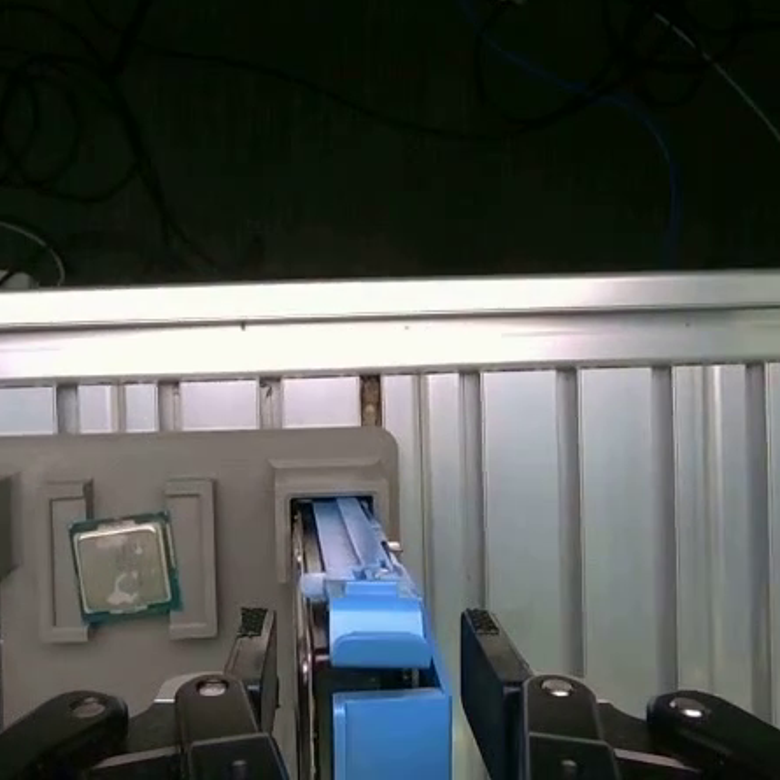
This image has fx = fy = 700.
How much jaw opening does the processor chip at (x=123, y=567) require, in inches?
1.4in
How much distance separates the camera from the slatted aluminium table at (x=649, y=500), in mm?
282mm
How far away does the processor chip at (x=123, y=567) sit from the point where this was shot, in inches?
10.0in
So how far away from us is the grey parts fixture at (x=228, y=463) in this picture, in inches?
10.5in
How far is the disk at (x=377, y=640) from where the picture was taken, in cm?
12.6cm
